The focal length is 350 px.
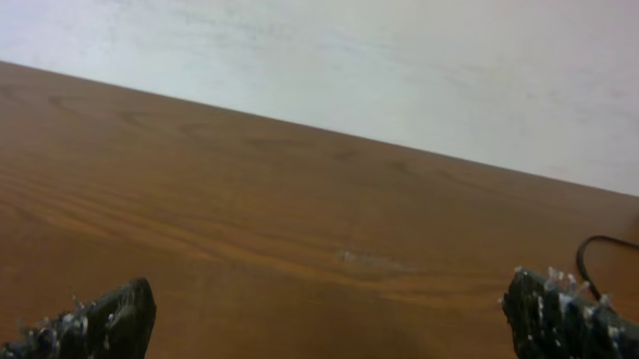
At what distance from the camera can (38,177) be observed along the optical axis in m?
0.376

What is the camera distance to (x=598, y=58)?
1.721 feet

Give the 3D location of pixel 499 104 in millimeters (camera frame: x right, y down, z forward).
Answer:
(296, -123, 576)

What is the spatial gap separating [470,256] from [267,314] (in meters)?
0.240

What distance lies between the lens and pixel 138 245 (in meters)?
0.323

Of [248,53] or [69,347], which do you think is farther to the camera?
[248,53]

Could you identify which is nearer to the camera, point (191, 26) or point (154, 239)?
point (154, 239)

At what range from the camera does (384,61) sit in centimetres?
56.1

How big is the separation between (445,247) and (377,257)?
3.54 inches

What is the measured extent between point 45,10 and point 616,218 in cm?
97.3

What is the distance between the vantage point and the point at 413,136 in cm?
61.9

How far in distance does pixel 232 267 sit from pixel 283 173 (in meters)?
0.179

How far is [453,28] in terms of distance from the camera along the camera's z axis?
0.527 m

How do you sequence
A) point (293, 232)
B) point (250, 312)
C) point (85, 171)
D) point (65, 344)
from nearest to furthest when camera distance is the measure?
point (65, 344), point (250, 312), point (293, 232), point (85, 171)

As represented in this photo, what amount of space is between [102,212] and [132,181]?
6.0 cm

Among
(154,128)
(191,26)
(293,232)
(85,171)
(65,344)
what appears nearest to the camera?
(65,344)

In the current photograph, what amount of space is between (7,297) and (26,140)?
25.3 cm

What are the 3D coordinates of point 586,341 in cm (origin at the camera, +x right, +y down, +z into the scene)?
(5.1, 3.1, 6.7)

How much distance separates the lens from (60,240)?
1.019ft

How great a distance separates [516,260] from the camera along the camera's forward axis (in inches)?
15.81

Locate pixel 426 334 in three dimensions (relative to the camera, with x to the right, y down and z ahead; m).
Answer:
(0.090, 0.131, 0.295)

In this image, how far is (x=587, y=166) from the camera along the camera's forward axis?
61.1cm

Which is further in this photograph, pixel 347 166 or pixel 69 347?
pixel 347 166
